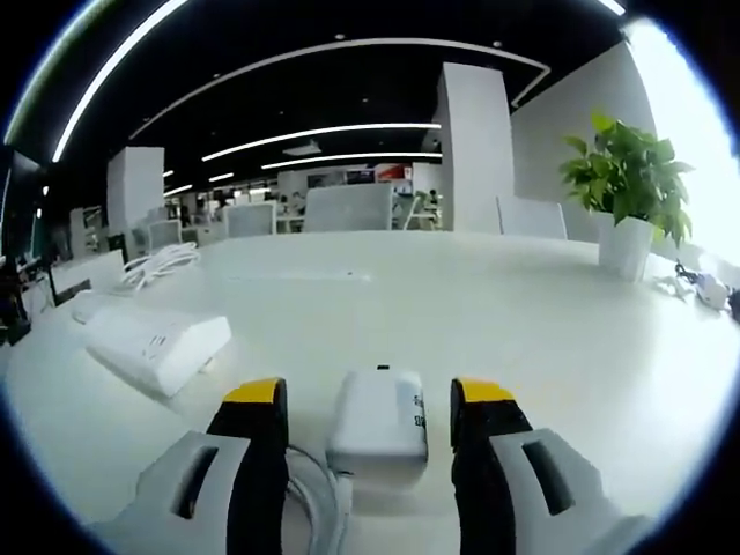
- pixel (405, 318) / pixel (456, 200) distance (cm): 264
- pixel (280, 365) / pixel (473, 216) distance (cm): 281
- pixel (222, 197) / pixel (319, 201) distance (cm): 451
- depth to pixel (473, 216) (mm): 2564
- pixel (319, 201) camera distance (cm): 119
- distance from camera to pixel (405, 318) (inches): 10
